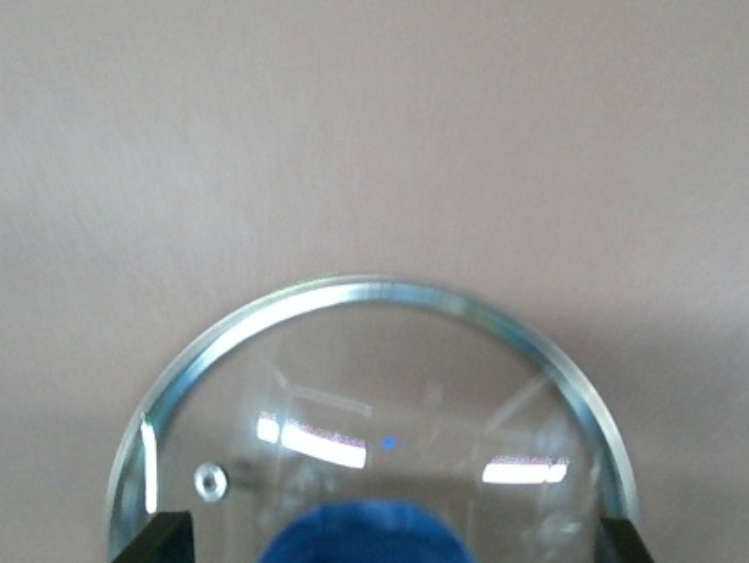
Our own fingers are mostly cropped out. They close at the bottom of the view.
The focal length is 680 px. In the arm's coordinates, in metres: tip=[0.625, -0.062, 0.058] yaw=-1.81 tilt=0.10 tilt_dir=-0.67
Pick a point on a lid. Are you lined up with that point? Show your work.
Lid: at (394, 468)
Going straight down, the gripper lands at: (396, 537)
Error right in the picture ≈ -0.002 m
Error up in the picture ≈ 0.007 m
Picture right, in the arm's axes = (cos(yaw), sin(yaw)) = (cos(-1.81), sin(-1.81)) = (-0.237, -0.972)
Picture up, in the arm's axes = (-sin(yaw), cos(yaw)) = (0.972, -0.237)
Move = error right × picture right + error up × picture up = -0.002 × (-0.237, -0.972) + 0.007 × (0.972, -0.237) = (0.007, 0.000) m
Goal = tip + move = (0.625, -0.062) + (0.007, 0.000) = (0.632, -0.062) m
Distance to move = √(0.007² + 0.000²) = 0.007 m
Lined up (within 0.02 m)? 0.007 < 0.02, so yes
